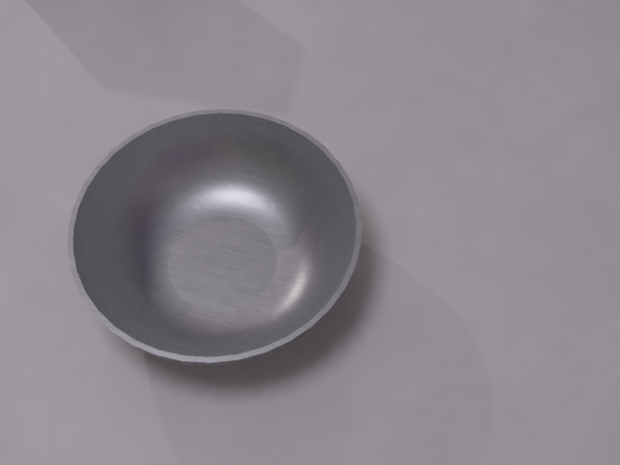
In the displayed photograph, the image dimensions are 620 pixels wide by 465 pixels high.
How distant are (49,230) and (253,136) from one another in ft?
0.446

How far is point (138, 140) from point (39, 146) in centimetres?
9.0

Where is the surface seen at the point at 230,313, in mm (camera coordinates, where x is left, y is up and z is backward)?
(45, -46, -505)

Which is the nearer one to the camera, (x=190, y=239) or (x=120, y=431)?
(x=120, y=431)

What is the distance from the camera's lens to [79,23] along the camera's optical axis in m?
0.623

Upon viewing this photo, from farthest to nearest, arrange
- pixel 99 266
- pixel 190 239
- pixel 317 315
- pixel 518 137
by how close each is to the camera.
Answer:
pixel 518 137 > pixel 190 239 > pixel 99 266 > pixel 317 315

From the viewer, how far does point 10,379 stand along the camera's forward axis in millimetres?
490

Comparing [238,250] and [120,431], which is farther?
[238,250]

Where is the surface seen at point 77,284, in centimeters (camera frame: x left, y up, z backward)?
(12.2, -2.7, -46.7)

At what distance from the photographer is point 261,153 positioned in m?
0.536

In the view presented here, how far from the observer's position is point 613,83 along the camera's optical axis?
0.594m

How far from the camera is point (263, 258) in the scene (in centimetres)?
52.3

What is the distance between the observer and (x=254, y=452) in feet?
1.538

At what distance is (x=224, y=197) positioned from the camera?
21.38 inches

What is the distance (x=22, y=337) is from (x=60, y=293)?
1.30 inches

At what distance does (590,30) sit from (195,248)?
316 millimetres

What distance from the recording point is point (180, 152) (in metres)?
0.535

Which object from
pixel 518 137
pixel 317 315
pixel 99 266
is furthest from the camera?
pixel 518 137

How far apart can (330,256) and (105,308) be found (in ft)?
0.421

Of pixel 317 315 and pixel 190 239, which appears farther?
pixel 190 239

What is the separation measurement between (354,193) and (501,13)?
21.7 centimetres

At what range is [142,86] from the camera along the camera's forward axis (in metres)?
0.594

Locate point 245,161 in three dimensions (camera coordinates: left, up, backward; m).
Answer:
(0.039, 0.043, -0.540)
